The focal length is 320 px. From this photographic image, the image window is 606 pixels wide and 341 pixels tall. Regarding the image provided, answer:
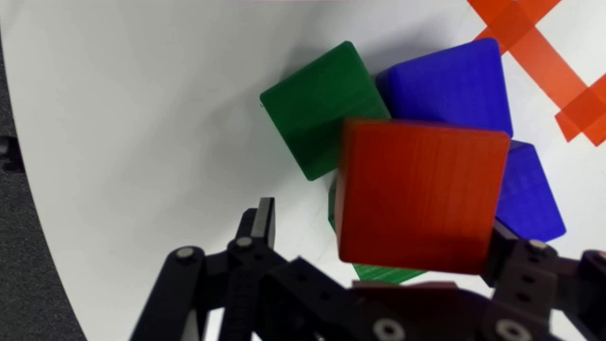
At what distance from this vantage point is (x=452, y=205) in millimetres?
107

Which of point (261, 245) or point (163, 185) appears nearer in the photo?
point (261, 245)

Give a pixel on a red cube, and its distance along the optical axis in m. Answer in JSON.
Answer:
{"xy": [421, 199], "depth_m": 0.107}

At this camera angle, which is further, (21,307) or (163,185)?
(21,307)

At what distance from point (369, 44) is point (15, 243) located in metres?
1.389

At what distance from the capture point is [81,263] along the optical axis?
24.1 cm

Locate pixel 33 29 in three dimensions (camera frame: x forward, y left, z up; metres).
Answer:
(0.207, 0.169, 0.090)

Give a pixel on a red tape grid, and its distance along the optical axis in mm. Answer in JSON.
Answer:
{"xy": [544, 66], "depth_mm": 185}

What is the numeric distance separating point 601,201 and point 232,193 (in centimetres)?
23.1

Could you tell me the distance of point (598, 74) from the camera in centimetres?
18.4

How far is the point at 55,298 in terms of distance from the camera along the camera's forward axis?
44.78 inches

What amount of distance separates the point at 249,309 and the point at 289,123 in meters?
0.094

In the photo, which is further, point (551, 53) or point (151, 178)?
point (151, 178)

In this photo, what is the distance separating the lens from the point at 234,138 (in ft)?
0.692

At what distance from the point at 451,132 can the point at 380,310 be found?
0.198 ft

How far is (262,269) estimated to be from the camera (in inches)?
3.94

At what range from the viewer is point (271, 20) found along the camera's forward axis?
0.193m

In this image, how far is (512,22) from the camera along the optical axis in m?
0.182

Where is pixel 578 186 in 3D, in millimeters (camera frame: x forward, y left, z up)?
(198, -171, -10)
